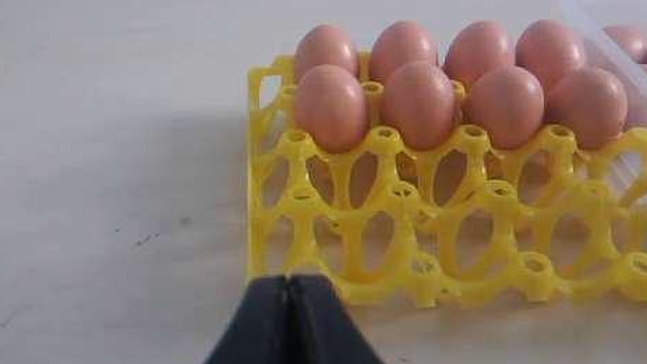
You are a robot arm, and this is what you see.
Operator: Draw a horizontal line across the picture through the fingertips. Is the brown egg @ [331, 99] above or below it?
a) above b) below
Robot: a
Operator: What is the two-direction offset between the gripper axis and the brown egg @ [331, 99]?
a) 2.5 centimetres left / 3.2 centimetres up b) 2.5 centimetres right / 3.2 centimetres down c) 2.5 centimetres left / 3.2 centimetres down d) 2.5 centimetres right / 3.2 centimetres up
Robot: b
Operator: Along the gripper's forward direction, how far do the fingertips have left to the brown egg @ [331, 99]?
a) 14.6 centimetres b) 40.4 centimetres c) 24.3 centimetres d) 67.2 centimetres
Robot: c
